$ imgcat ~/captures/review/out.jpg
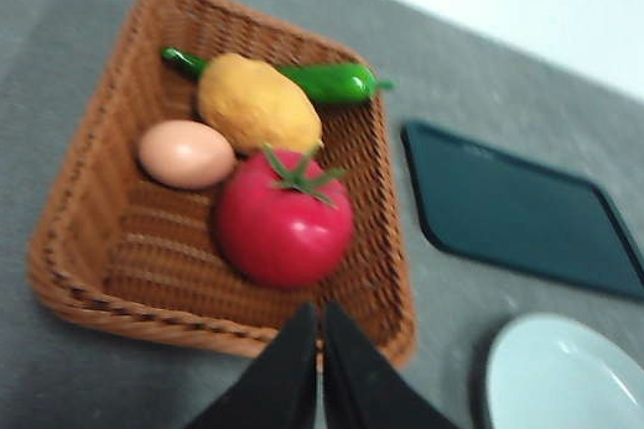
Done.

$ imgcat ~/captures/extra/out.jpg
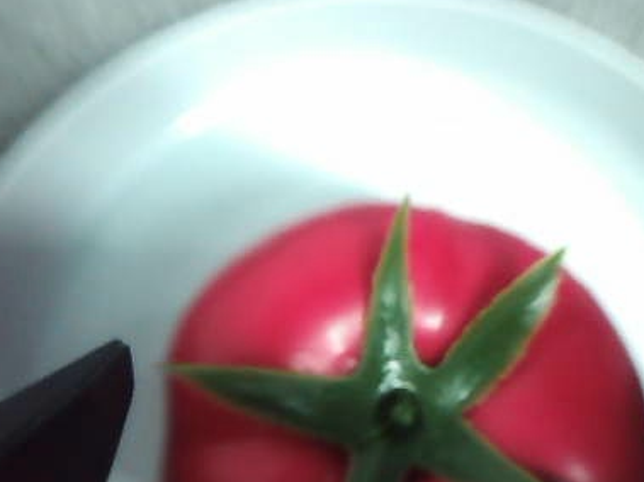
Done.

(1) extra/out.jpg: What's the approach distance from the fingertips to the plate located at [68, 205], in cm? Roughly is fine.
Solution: 5 cm
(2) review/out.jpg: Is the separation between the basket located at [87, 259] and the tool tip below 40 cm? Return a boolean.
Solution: true
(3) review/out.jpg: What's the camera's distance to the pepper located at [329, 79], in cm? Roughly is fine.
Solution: 43 cm
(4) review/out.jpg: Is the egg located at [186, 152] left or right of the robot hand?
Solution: left
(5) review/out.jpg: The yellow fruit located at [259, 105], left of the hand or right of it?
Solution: left
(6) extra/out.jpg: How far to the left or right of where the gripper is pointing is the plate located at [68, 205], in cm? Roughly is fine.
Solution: left: 8 cm
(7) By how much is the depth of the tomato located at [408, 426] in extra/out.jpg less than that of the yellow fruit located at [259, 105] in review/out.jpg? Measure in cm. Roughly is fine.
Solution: 28 cm
